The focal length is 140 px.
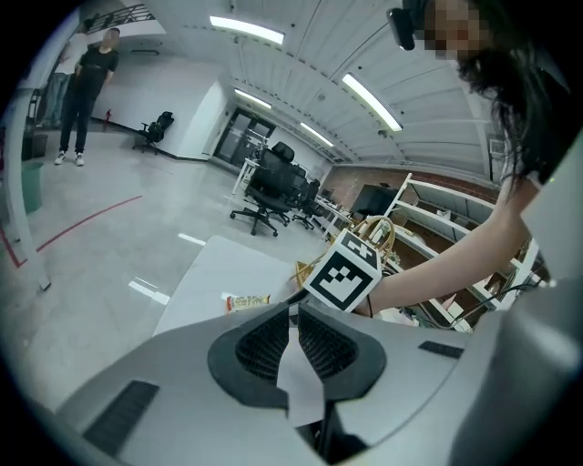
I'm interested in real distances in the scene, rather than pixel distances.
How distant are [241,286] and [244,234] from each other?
4.074 ft

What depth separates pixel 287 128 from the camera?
442.5cm

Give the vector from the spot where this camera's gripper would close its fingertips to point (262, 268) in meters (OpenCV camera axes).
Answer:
(-0.110, 0.057, 0.339)

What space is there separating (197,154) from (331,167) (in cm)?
510.7

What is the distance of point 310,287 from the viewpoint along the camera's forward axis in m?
0.153

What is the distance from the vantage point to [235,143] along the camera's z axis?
452.6 centimetres

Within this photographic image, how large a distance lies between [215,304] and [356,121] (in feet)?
13.096

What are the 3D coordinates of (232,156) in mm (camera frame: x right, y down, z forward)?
(-2365, -3100, 4689)

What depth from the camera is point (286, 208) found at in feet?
5.432

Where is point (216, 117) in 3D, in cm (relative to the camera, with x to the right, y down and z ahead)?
(-253.1, -387.4, 335.2)

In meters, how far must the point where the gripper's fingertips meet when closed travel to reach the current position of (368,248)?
0.117

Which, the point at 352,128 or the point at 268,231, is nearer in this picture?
the point at 268,231

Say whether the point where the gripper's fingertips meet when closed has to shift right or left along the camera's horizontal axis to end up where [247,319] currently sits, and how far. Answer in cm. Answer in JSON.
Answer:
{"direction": "left", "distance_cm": 3.6}

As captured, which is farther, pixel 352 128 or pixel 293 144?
pixel 293 144

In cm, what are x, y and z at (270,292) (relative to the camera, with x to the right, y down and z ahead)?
(-6.6, 16.3, 36.9)

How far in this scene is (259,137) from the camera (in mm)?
4579

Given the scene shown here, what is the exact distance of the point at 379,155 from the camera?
3.282 meters

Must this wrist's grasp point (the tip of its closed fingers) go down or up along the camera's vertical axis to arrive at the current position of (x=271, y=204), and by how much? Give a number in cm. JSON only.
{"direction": "up", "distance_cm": 40.3}

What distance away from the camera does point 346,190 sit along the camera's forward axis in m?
4.204

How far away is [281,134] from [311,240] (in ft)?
15.056

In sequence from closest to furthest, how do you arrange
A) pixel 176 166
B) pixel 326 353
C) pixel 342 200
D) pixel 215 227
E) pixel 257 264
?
pixel 326 353 → pixel 257 264 → pixel 215 227 → pixel 176 166 → pixel 342 200

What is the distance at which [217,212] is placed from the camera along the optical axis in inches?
62.12

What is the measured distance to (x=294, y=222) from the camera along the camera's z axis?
10.367 ft

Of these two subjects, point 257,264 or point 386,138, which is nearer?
point 257,264

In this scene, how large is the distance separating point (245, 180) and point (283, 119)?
9.045 feet

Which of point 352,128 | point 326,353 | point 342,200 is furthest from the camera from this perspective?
point 342,200

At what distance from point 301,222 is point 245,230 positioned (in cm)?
214.0
